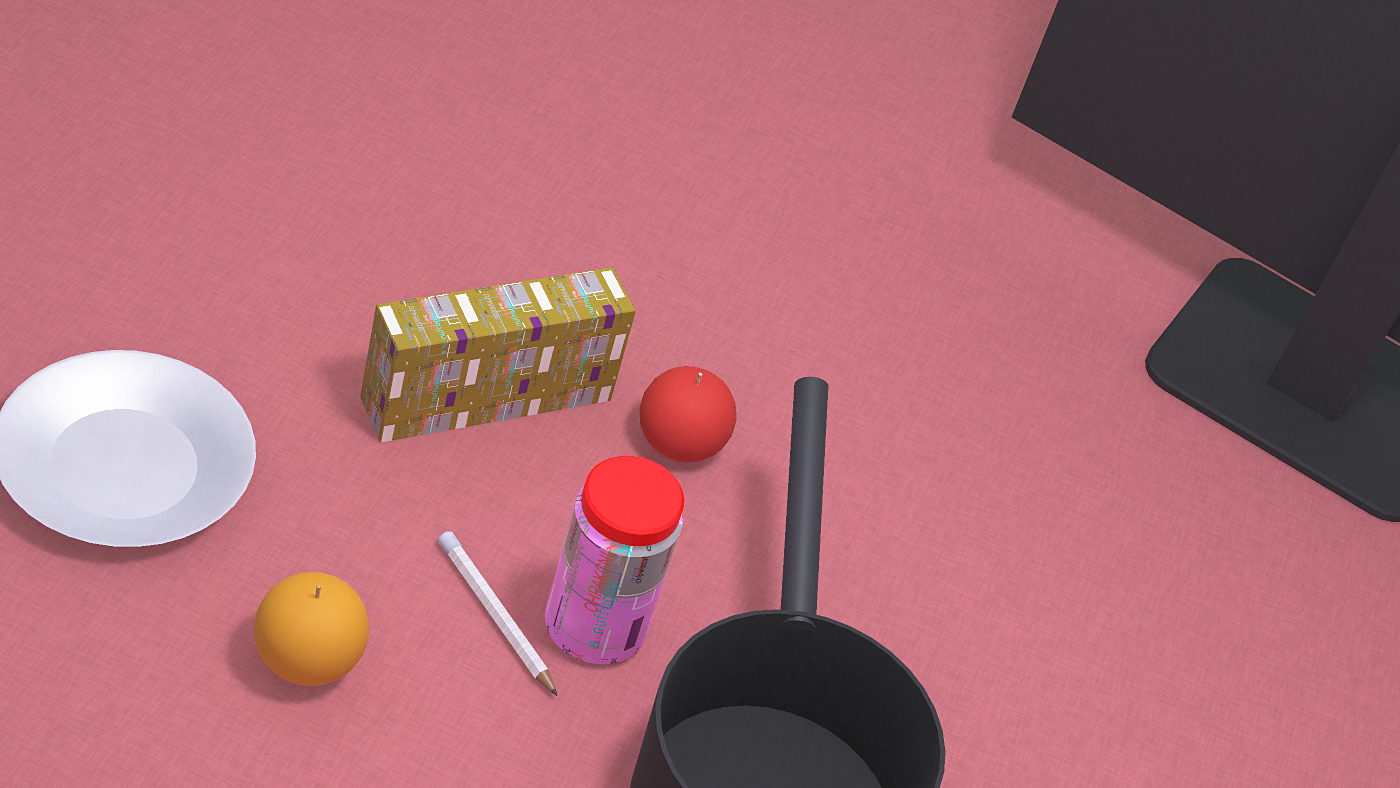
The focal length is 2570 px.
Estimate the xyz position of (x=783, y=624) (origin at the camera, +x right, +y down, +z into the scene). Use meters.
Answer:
(0.050, 0.137, 1.525)

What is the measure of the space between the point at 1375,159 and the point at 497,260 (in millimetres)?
606

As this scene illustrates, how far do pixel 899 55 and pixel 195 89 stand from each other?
1.841 feet

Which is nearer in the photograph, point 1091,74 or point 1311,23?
point 1311,23

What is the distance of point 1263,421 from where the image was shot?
6.038 feet

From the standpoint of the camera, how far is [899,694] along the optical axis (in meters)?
1.521

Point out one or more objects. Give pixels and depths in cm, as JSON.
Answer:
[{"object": "box", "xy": [495, 353], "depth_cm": 164.3}, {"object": "plate", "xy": [125, 448], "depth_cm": 161.3}]

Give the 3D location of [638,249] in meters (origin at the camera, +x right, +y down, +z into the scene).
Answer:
(-0.044, -0.103, 1.837)

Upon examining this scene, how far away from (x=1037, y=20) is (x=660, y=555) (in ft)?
2.593

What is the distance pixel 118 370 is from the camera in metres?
1.639

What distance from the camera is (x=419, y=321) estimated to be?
1.621 m

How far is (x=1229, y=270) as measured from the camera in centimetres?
194.3

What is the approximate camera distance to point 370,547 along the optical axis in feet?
5.272

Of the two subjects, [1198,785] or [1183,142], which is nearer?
[1198,785]

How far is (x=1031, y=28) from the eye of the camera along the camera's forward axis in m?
2.110

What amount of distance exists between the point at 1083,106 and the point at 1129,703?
0.453 metres

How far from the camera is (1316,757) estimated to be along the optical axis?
1.655 meters

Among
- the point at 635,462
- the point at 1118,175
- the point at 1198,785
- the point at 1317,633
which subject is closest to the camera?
the point at 635,462
